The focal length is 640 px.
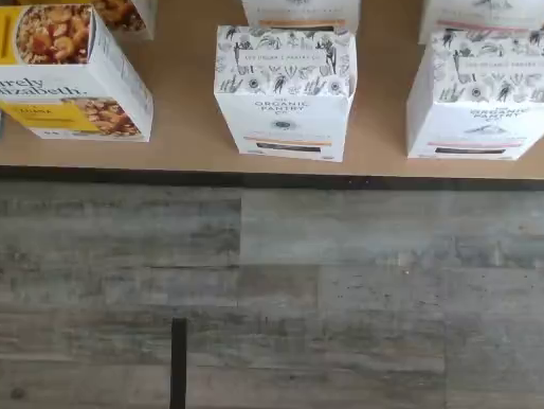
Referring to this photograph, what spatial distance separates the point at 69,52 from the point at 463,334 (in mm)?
522

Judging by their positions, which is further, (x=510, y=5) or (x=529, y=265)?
(x=529, y=265)

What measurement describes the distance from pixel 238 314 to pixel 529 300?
34.4cm

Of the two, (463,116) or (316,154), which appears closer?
(463,116)

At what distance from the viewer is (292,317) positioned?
76.6cm

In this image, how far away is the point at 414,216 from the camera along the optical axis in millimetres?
782

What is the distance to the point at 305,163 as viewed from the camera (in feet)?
2.404

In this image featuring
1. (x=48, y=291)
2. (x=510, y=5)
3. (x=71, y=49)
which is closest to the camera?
(x=71, y=49)

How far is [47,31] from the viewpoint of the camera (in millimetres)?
568

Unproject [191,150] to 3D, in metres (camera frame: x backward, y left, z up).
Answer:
(-0.748, 0.094, 0.062)

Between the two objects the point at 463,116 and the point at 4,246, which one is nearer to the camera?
the point at 463,116

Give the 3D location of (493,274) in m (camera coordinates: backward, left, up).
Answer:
(-0.757, -0.263, -0.084)

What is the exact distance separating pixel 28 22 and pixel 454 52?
0.371 meters

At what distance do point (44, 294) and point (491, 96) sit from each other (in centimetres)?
57.0

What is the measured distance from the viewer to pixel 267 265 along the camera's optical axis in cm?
78.3

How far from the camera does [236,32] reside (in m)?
0.572

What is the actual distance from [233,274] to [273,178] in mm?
130

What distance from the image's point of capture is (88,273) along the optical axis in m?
0.799

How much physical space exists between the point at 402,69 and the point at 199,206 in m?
0.296

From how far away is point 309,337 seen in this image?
759mm

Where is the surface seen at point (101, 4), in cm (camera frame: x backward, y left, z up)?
(-70.2, 18.4, 21.4)

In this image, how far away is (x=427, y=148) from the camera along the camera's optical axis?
26.94 inches

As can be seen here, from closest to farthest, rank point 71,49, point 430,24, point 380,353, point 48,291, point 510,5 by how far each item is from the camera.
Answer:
point 71,49, point 510,5, point 430,24, point 380,353, point 48,291
